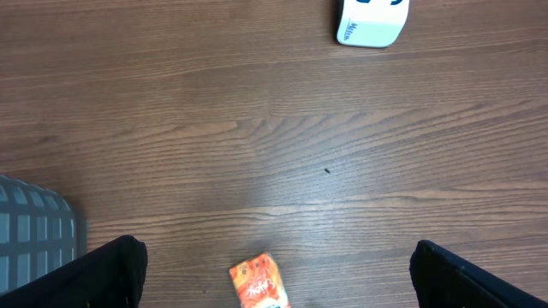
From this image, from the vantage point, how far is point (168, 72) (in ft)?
1.353

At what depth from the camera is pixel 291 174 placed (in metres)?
0.380

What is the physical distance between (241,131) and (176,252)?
18.0cm

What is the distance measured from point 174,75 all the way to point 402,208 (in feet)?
1.228

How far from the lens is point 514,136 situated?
0.402m

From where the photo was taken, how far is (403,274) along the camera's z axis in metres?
0.353

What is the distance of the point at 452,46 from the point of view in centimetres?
43.7

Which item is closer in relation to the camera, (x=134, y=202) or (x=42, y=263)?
(x=42, y=263)

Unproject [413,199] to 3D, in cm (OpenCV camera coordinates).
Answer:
(18.7, 6.1, 37.6)

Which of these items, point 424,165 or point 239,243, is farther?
point 424,165

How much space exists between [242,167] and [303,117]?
0.112 metres

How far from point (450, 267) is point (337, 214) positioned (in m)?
0.299

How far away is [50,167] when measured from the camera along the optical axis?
37.4cm

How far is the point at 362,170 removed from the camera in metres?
0.384

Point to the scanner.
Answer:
[371,20]

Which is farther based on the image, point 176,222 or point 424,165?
point 424,165

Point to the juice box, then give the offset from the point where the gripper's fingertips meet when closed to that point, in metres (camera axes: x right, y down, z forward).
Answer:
(259, 283), offset (-0.017, 0.115, 0.224)

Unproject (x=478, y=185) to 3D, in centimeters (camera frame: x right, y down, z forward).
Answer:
(28.2, 4.2, 38.3)

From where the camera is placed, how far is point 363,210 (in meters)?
0.370

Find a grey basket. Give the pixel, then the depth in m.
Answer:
(34, 231), 0.247 m
